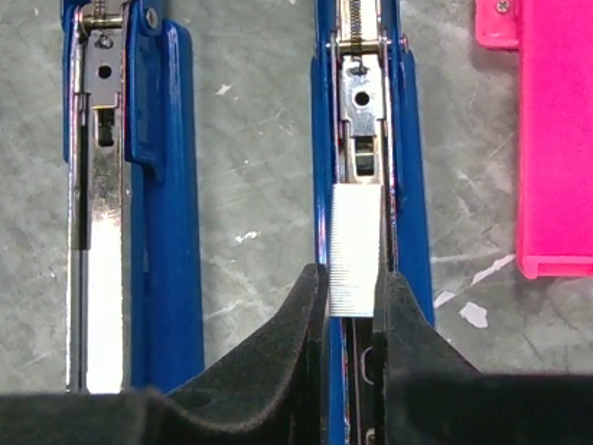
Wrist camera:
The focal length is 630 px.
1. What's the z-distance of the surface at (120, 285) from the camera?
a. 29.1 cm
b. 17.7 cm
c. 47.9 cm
b.
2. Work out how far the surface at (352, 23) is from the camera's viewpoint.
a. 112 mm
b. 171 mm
b.
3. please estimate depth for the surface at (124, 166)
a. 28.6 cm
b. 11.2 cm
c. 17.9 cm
c.
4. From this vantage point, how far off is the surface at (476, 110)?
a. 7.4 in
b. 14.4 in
a.
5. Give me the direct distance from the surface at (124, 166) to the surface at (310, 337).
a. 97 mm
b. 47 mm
a.
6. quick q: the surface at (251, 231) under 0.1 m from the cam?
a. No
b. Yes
a.
